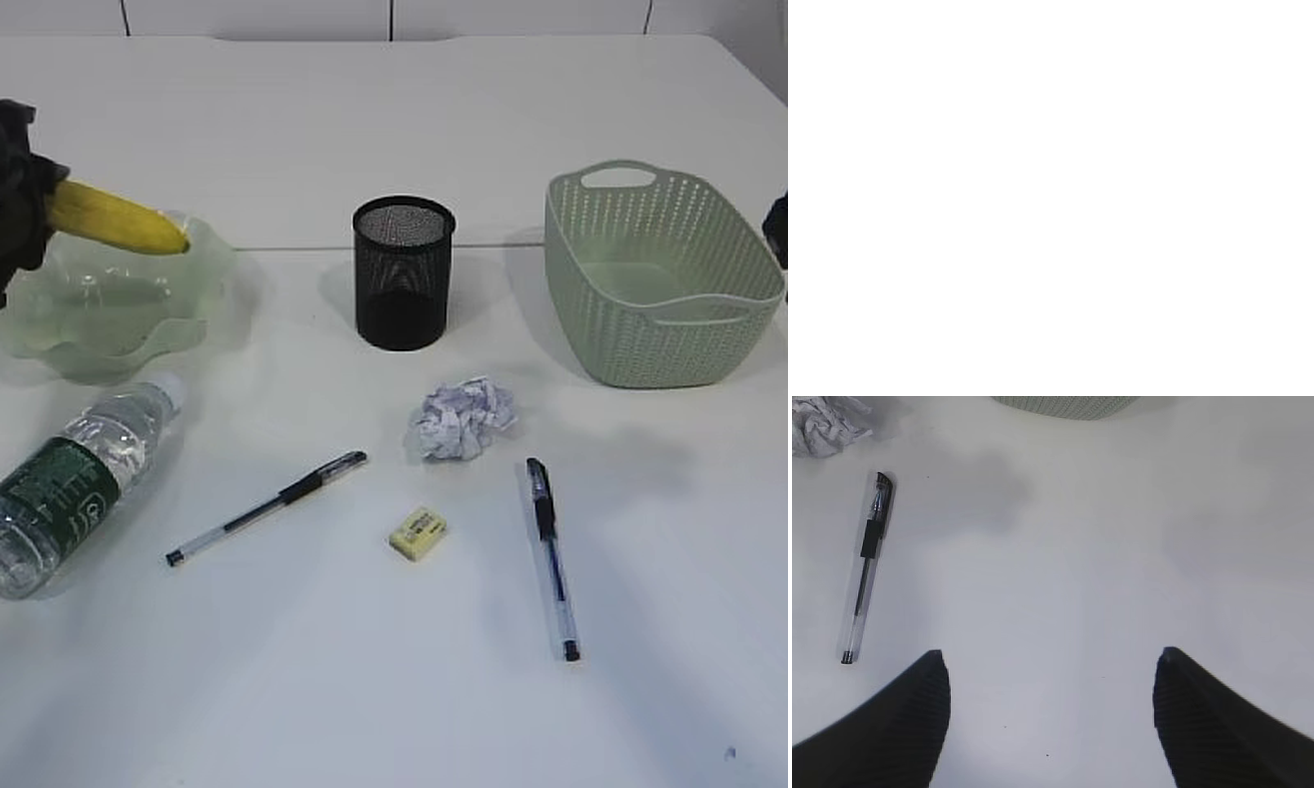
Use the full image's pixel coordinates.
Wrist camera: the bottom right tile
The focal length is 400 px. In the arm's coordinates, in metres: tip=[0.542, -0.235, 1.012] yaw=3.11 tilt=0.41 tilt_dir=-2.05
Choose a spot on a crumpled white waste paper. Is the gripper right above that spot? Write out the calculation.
Crumpled white waste paper: pixel (825, 424)
Going straight down, the gripper lands at: (997, 591)
Offset right in the picture ≈ -0.120 m
Offset up in the picture ≈ 0.122 m
Picture right, in the arm's axes = (cos(yaw), sin(yaw)) = (cos(3.11), sin(3.11)) = (-1.000, 0.032)
Picture up, in the arm's axes = (-sin(yaw), cos(yaw)) = (-0.032, -1.000)
Move = offset right * picture right + offset up * picture up = -0.120 * (-1.000, 0.032) + 0.122 * (-0.032, -1.000) = (0.116, -0.126) m
New position = tip + move = (0.542, -0.235) + (0.116, -0.126) = (0.658, -0.361) m
Length of the move = sqrt(0.116^2 + (-0.126)^2) = 0.171 m
Lined up (within 0.02 m)? 0.171 >= 0.02, so no
